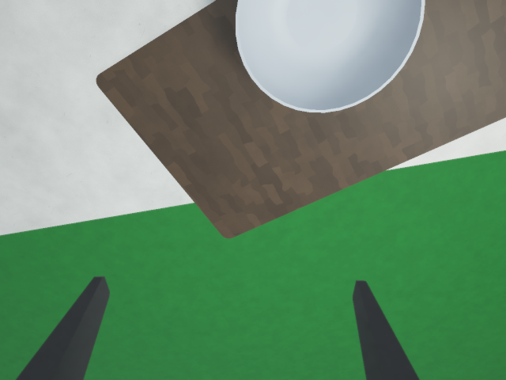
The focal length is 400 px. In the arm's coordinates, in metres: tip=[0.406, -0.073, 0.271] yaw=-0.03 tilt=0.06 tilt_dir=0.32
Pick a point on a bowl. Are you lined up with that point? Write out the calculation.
Bowl: pixel (326, 48)
Going straight down, the gripper lands at: (234, 22)
Gap right in the image ~ 0.092 m
Gap up in the image ~ -0.026 m
Image right, in the arm's axes = (cos(yaw), sin(yaw)) = (cos(-0.03), sin(-0.03)) = (1.000, -0.030)
Image up, in the arm's axes = (-sin(yaw), cos(yaw)) = (0.030, 1.000)
Move = gap right * image right + gap up * image up = 0.092 * (1.000, -0.030) + (-0.026) * (0.030, 1.000) = (0.091, -0.029) m
Target = tip + move = (0.406, -0.073) + (0.091, -0.029) = (0.497, -0.102) m
Length of the move = sqrt(0.091**2 + (-0.029)**2) = 0.096 m
Lined up (within 0.02 m)? 0.096 >= 0.02, so no
